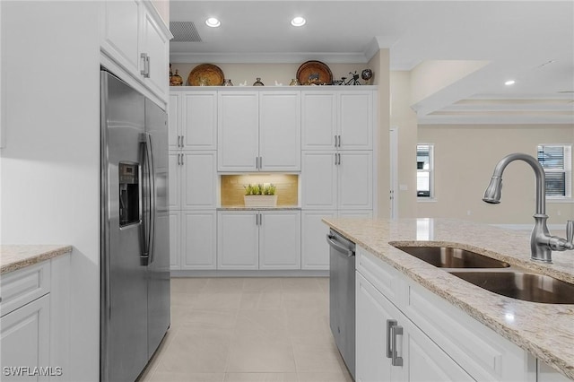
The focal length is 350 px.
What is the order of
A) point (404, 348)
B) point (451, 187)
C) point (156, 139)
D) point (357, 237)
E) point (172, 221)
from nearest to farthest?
point (404, 348), point (357, 237), point (156, 139), point (172, 221), point (451, 187)

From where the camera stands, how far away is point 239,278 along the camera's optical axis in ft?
14.8

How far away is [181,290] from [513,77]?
6.11 m

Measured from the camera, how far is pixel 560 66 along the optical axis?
548 cm

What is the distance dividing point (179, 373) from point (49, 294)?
1.06 m

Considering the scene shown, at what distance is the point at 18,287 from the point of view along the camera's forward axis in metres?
1.33

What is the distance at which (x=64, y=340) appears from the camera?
1.58 metres

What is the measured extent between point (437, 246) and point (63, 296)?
71.2 inches

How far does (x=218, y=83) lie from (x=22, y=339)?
397 centimetres

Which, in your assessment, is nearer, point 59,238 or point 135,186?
point 59,238

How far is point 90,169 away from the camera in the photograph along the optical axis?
1.63 meters

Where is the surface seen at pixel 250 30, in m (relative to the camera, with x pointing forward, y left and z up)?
(4.04, 0.42, 1.87)

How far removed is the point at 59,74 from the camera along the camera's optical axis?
1635 mm

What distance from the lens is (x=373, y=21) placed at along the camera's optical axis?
3.86m

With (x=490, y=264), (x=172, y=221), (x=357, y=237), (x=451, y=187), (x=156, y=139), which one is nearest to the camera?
(x=490, y=264)

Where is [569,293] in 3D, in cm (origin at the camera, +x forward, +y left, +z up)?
(109, -89, -32)

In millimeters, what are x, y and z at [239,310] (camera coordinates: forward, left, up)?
(3344, 453, -1152)

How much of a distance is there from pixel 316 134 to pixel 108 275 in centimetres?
328

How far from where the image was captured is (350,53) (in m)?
4.78

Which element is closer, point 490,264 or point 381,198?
point 490,264

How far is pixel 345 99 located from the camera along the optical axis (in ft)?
14.7

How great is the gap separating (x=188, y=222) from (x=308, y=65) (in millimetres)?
2669

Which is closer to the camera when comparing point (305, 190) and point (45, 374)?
point (45, 374)
